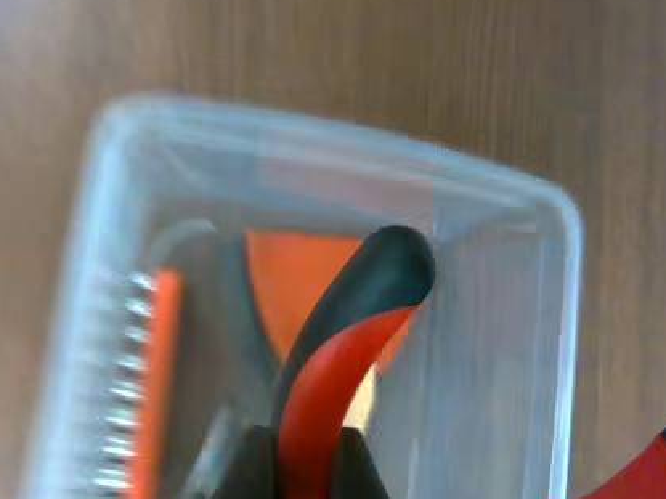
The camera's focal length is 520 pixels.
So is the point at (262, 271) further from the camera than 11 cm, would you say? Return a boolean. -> true
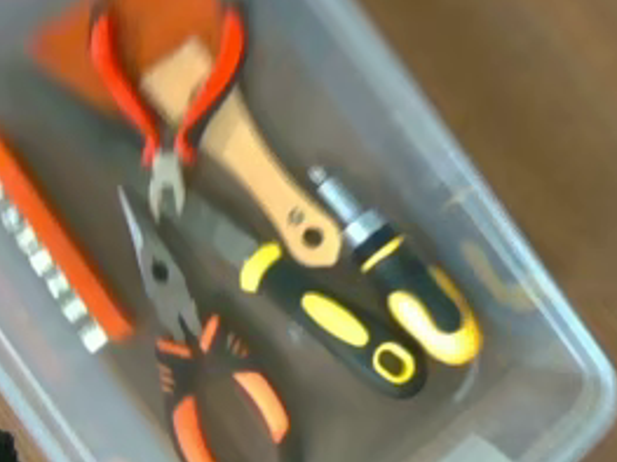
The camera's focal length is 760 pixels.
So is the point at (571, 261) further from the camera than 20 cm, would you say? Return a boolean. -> true
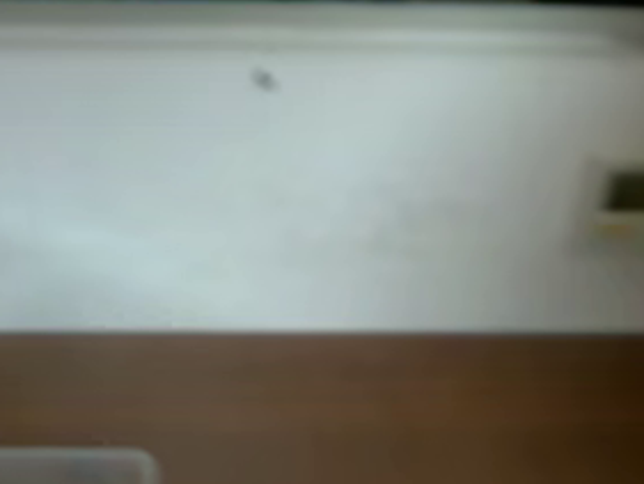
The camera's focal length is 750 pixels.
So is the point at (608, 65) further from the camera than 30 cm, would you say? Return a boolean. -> true
